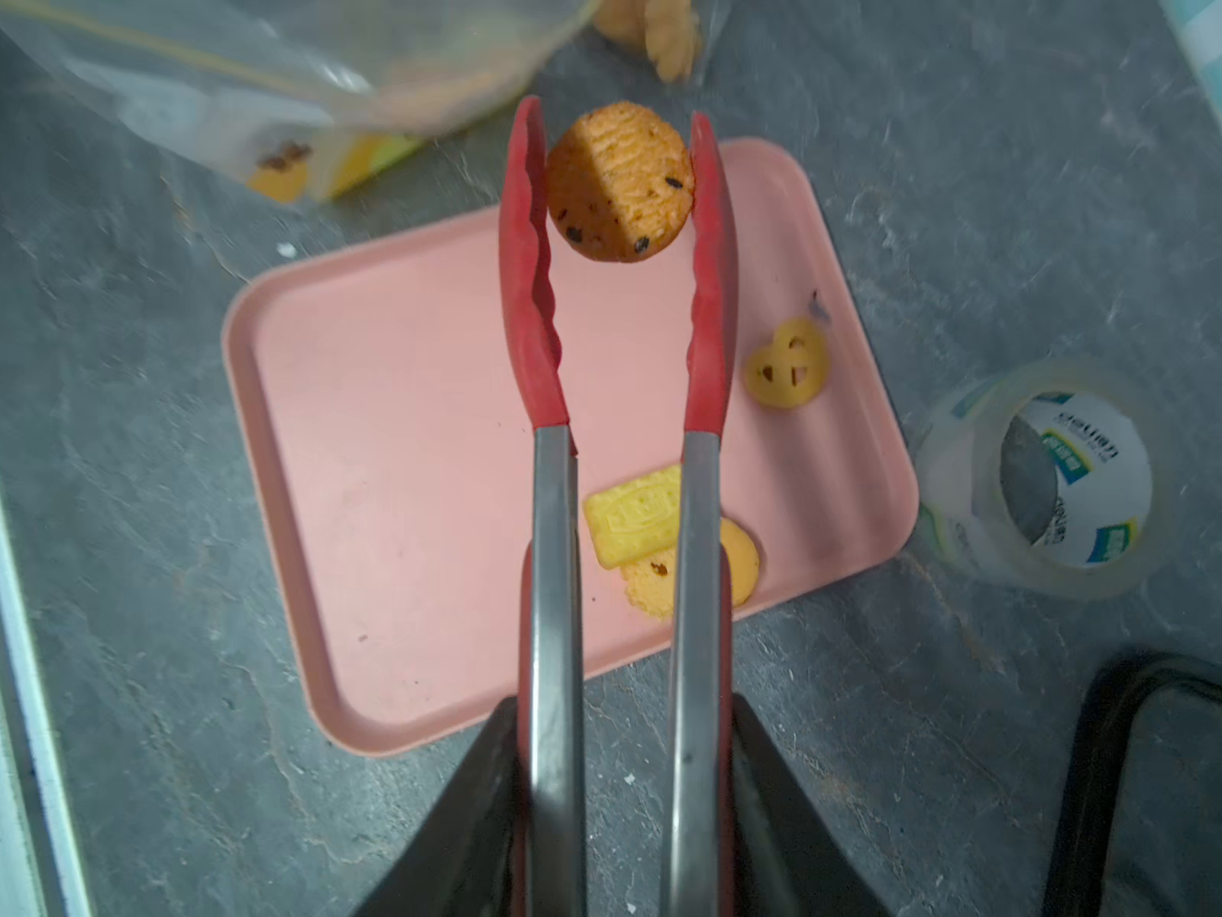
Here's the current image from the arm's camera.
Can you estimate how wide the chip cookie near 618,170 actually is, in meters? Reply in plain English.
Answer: The chip cookie near 618,170 measures 0.039 meters across.
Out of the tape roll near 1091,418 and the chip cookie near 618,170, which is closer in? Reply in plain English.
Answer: For the tape roll near 1091,418 versus the chip cookie near 618,170, closer to the camera is the chip cookie.
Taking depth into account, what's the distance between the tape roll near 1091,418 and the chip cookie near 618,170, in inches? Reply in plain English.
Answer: The Euclidean distance from the tape roll near 1091,418 to the chip cookie near 618,170 measures 10.5 inches.
